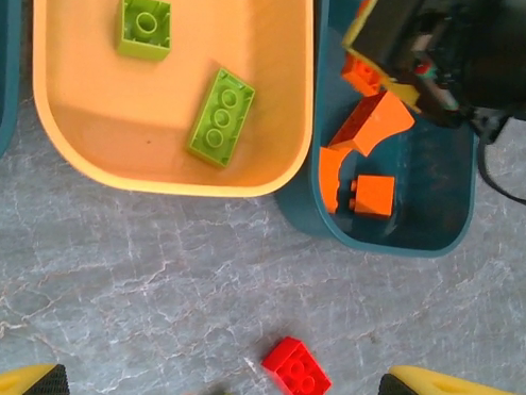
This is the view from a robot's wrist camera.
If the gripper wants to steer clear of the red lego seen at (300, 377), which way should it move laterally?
left
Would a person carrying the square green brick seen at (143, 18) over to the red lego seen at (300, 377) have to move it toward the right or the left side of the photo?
right
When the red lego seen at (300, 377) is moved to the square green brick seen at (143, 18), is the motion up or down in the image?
up
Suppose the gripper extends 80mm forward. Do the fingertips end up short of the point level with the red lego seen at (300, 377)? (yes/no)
yes
